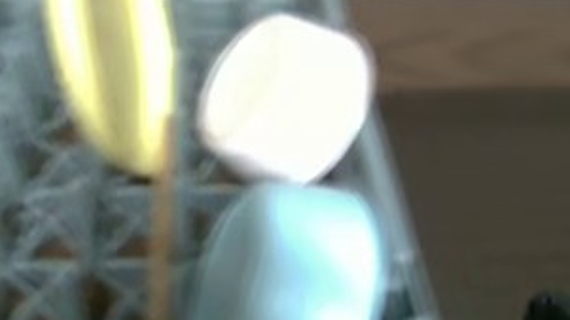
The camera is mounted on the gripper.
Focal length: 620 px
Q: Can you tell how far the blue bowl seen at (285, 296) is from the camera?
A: The blue bowl seen at (285, 296) sits about 25.3 cm away.
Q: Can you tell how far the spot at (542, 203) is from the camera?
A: The spot at (542, 203) sits about 45.9 cm away.
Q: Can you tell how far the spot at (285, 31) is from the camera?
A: The spot at (285, 31) sits about 36.0 cm away.
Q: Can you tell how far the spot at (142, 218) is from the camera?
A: The spot at (142, 218) sits about 38.9 cm away.
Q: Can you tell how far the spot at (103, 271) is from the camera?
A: The spot at (103, 271) sits about 36.8 cm away.
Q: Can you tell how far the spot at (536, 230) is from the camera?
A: The spot at (536, 230) sits about 44.3 cm away.
